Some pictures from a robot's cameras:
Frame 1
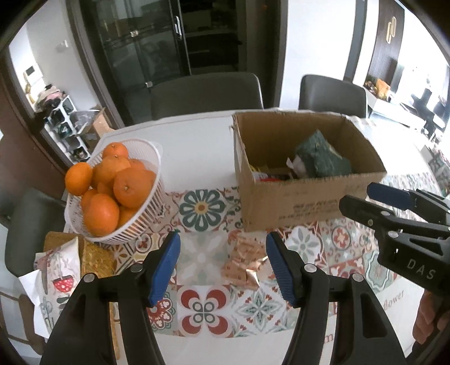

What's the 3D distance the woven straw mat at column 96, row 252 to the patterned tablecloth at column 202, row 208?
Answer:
9.1 inches.
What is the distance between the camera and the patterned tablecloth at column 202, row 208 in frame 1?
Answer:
13.4 inches.
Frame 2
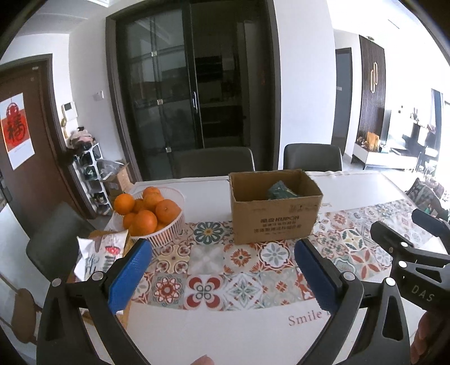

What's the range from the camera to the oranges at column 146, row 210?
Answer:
17.2 inches.
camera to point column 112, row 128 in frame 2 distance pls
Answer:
55.4 inches.
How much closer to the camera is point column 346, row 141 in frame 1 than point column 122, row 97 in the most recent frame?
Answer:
41.3 inches.
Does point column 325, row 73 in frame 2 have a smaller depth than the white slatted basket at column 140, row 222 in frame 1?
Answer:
Nope.
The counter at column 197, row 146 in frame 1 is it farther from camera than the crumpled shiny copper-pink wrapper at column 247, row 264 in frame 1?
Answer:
Yep.
